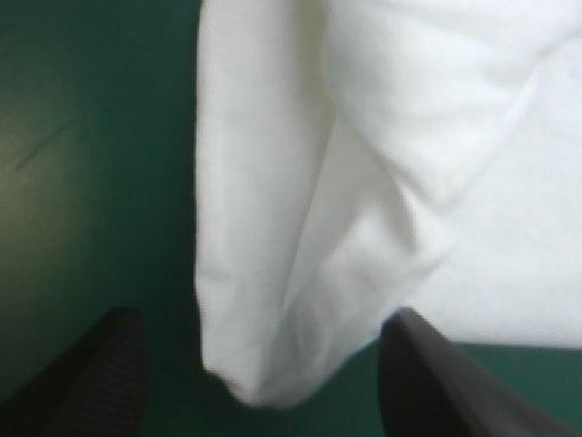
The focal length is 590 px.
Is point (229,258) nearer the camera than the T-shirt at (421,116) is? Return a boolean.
False
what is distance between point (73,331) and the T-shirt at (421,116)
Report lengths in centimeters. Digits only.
10.1
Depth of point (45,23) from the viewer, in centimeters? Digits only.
13.8
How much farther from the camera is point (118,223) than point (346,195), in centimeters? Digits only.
3.0
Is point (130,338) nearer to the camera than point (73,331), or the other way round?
point (130,338)
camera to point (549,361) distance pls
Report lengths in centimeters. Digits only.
15.3
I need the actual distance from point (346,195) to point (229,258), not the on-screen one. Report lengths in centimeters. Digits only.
3.4
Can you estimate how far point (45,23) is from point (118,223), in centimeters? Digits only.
5.1
